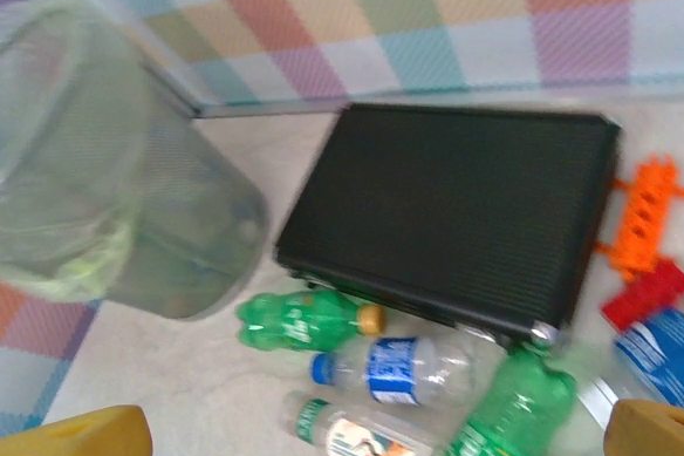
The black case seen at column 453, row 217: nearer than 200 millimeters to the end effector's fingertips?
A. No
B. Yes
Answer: A.
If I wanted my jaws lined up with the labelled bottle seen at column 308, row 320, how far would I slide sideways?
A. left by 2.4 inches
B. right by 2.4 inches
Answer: A.
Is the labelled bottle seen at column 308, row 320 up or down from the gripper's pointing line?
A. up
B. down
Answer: B.
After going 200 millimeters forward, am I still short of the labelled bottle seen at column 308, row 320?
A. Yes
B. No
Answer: A.
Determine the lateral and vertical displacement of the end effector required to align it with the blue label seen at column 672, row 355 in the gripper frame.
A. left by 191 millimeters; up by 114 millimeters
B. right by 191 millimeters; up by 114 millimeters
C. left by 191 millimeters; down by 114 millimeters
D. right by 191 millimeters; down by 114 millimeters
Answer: D.
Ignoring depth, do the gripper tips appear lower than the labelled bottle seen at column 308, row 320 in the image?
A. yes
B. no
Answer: A.
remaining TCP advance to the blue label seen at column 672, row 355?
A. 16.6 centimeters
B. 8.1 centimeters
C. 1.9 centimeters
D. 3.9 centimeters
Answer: A.
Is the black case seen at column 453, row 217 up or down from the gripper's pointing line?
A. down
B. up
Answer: A.
